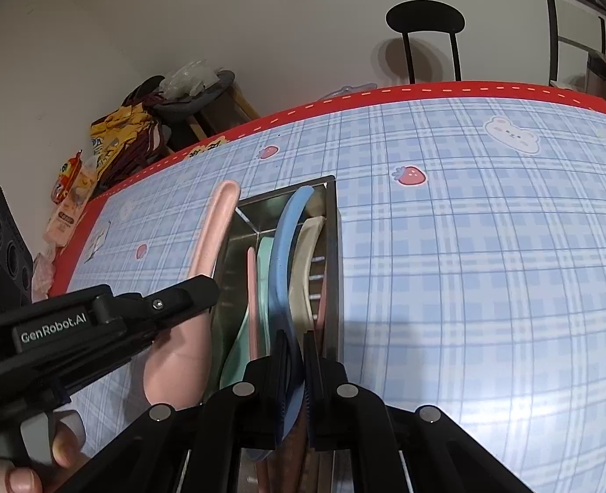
From the lens, pixel [356, 90] is about 94.9 cm away.
The table at [471, 248] has a depth from the camera of 16.8 cm.
In camera coordinates, the cluttered stand at [189, 94] has a depth of 79.5 cm.
Of pixel [104, 323] and pixel [312, 175], the more distant from the viewpoint is pixel [312, 175].
Taking depth into account, the table at [471, 248] and the cluttered stand at [189, 94] are 98.4 cm apart.
From the viewpoint of this photo, pixel [228, 378] is 16.1 cm away.
Out of pixel [337, 154] and pixel [181, 51], closest to the camera is pixel [337, 154].
Between pixel [228, 378] and pixel [337, 154], the distance is 23.4 cm.
